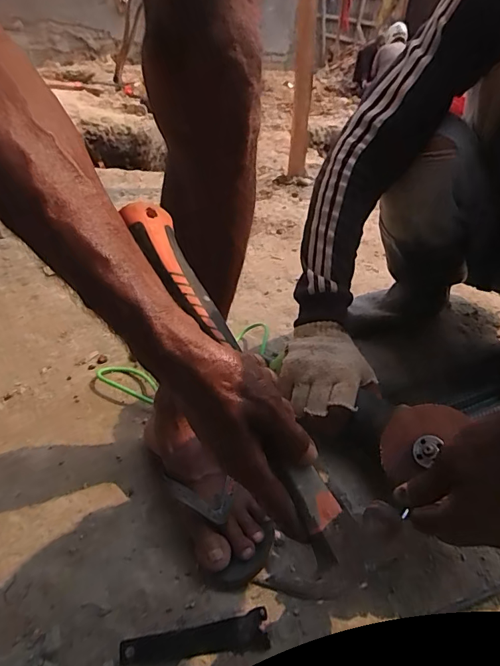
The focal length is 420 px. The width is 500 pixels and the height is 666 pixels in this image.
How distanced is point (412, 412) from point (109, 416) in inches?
17.58

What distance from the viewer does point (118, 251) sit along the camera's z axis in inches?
10.51

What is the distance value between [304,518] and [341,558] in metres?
0.036

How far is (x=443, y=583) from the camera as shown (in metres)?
0.456

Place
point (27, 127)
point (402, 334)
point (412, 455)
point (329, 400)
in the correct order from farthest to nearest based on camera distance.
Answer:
point (402, 334)
point (329, 400)
point (412, 455)
point (27, 127)

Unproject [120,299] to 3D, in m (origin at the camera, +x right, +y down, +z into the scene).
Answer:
(-0.079, -0.021, 0.259)

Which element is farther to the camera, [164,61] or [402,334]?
[402,334]

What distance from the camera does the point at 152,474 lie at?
0.536 m

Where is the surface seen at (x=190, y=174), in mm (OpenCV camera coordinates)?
(-58, -153, 410)

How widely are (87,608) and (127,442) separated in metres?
0.222

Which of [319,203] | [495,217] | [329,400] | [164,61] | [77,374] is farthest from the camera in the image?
[77,374]

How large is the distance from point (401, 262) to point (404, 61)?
0.326 metres

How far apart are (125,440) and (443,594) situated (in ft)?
1.423

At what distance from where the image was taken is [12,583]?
423 mm

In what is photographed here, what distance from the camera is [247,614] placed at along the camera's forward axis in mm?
403

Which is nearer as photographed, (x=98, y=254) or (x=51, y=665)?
(x=98, y=254)

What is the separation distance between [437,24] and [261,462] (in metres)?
0.528

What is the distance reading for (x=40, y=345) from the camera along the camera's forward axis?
0.824 meters

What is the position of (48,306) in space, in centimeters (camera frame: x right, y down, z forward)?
(-44.5, -5.9, 93.5)

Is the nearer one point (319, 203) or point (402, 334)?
point (319, 203)

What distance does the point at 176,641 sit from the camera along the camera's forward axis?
0.387 meters

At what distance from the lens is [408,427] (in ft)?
1.356

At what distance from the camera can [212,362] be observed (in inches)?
10.50
